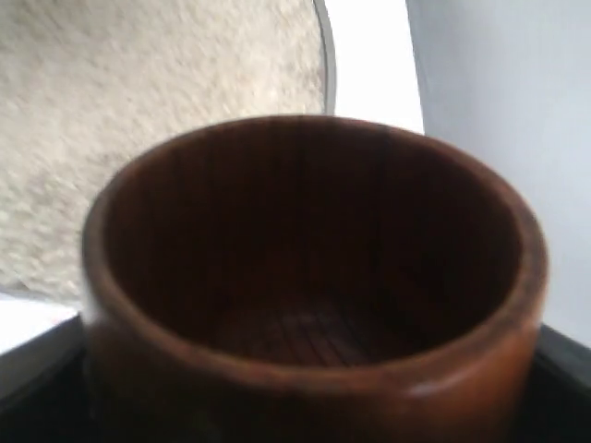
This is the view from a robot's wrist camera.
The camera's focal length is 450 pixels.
Input: If I'm looking through this camera, how far away is point column 211, row 15?
Output: 22.2 centimeters, roughly.
Input: Q: distance between point column 438, row 253 and point column 418, row 171?
Output: Estimated: 1.9 centimeters.
Input: Looking at this photo, what's the depth of point column 394, row 161?
Output: It's roughly 10.2 centimeters from the lens.
Input: What's the distance between point column 195, row 141 and point column 211, row 15?
Output: It's about 15.0 centimeters.
Input: Let me know the depth of point column 418, row 171.
Output: The depth is 9.9 centimeters.
Input: So how far away from us is point column 350, row 315 in this picture?
Output: Its depth is about 11.9 centimeters.
